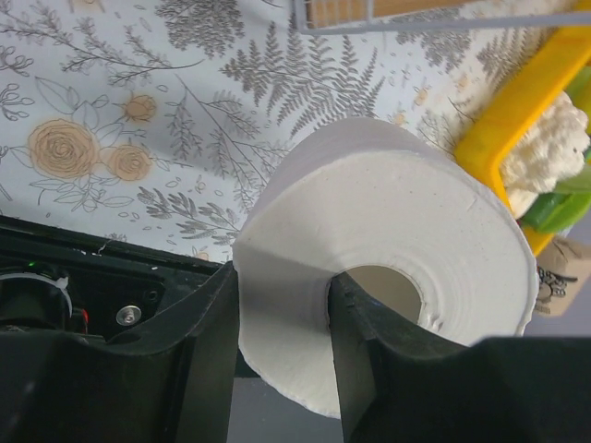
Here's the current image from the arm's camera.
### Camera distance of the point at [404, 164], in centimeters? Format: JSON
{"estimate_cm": 10.8}

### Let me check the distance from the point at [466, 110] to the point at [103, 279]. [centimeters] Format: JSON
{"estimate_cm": 41.1}

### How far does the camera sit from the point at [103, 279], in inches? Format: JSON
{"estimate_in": 11.2}

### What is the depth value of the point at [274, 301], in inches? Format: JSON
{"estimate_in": 5.1}

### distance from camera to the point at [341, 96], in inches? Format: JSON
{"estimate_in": 12.7}

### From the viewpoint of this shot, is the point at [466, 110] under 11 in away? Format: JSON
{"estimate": false}

